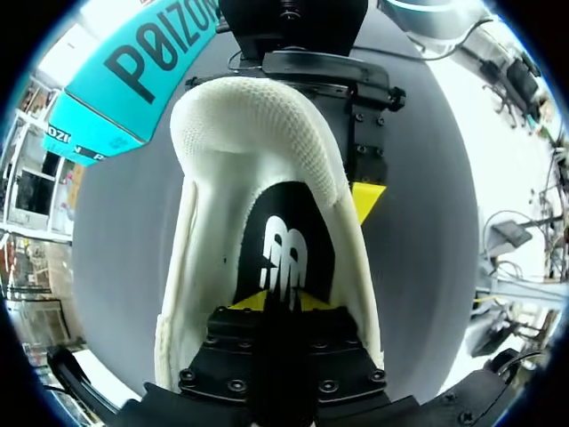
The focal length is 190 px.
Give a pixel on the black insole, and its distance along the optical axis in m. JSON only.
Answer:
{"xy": [285, 231], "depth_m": 0.125}

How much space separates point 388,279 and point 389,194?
6.8 cm

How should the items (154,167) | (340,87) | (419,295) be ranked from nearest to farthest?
(340,87) < (419,295) < (154,167)

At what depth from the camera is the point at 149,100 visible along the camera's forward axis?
16.0cm

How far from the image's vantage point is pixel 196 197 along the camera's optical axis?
0.068 metres

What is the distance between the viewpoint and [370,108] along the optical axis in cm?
8.9

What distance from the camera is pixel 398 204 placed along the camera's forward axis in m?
0.133

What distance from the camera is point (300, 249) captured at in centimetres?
12.3

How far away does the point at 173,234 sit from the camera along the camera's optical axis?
158 mm

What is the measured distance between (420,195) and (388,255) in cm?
6.1

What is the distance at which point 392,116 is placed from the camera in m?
0.145

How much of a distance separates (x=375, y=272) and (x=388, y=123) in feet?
0.450

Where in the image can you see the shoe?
(257, 133)

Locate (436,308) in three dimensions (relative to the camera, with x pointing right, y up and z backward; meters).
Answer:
(0.135, -0.080, -0.114)

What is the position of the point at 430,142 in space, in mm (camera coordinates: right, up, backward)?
(144, 76, -135)

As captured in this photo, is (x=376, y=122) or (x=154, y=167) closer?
(x=376, y=122)

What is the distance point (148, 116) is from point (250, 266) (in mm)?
233

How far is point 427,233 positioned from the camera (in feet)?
0.413

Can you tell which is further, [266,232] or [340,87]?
[266,232]
